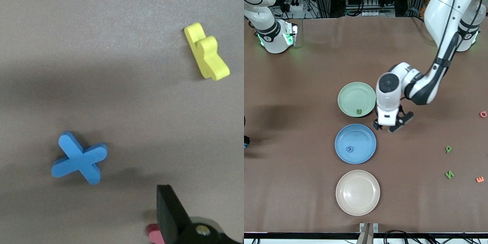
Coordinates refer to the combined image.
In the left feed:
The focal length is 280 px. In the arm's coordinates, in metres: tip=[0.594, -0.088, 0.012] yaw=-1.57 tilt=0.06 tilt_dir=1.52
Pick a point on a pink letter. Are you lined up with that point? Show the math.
Pink letter: pixel (154, 236)
Going straight down, the gripper lands at: (79, 176)
Offset right in the image ≈ 0.049 m
Offset up in the image ≈ -0.039 m
Image right, in the arm's axes = (cos(yaw), sin(yaw)) = (cos(-1.57), sin(-1.57)) = (0.001, -1.000)
Image up, in the arm's axes = (-sin(yaw), cos(yaw)) = (1.000, 0.001)
Move = offset right × image right + offset up × image up = 0.049 × (0.001, -1.000) + (-0.039) × (1.000, 0.001) = (-0.039, -0.049) m
New position = tip + move = (0.594, -0.088) + (-0.039, -0.049) = (0.555, -0.137) m
Distance to move = √((-0.039)² + (-0.049)²) = 0.063 m
Lined up (within 0.02 m)? 0.063 ≥ 0.02, so no
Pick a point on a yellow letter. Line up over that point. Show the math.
Yellow letter: pixel (206, 52)
Going straight down, the gripper lands at: (79, 176)
Offset right in the image ≈ 0.074 m
Offset up in the image ≈ 0.080 m
Image right, in the arm's axes = (cos(yaw), sin(yaw)) = (cos(-1.57), sin(-1.57)) = (0.001, -1.000)
Image up, in the arm's axes = (-sin(yaw), cos(yaw)) = (1.000, 0.001)
Move = offset right × image right + offset up × image up = 0.074 × (0.001, -1.000) + 0.080 × (1.000, 0.001) = (0.080, -0.074) m
New position = tip + move = (0.594, -0.088) + (0.080, -0.074) = (0.674, -0.162) m
Distance to move = √(0.080² + (-0.074)²) = 0.109 m
Lined up before the move (within 0.02 m)? 0.109 ≥ 0.02, so no
